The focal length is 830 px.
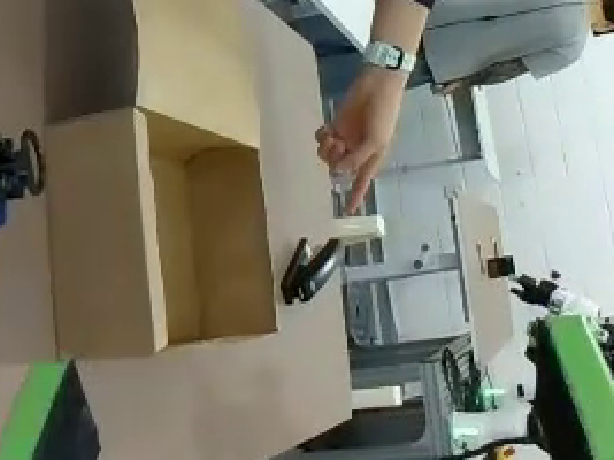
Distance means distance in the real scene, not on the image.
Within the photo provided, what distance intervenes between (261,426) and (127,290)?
1.318 ft

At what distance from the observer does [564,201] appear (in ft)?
14.00

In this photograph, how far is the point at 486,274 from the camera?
117.02 inches

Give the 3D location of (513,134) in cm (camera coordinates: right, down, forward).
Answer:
(111.4, -49.8, 436.5)

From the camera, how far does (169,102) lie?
0.64 metres

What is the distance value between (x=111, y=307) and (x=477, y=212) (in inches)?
99.33

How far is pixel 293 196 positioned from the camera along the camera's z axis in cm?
113.7

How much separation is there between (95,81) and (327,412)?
2.116 feet

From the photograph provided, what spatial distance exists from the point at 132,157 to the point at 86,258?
3.28 inches

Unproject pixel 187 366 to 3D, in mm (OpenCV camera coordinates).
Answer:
(-115, 134, 797)

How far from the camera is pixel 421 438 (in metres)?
2.76

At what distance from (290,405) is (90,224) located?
508mm

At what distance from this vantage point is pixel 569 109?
4.27 metres

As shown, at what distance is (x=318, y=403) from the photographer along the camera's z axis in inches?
44.54

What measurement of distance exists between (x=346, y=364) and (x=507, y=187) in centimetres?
328.6

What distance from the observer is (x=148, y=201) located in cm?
59.7

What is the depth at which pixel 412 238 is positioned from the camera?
4.50 m

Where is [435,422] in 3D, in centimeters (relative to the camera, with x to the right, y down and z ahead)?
(41.7, 63.2, 265.9)
